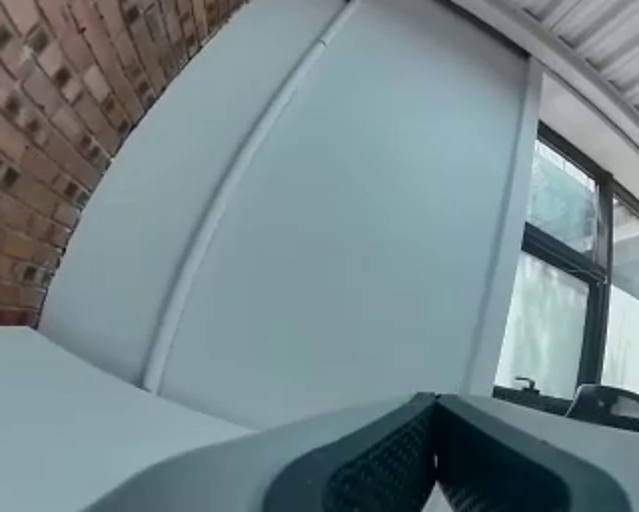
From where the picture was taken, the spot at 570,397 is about 118.7 cm away.
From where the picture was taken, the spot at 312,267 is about 89.2 cm away.
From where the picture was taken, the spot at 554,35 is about 112.3 cm away.
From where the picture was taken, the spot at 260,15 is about 105.6 cm away.
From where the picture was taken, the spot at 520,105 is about 113.4 cm away.
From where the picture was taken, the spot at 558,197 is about 141.2 cm away.
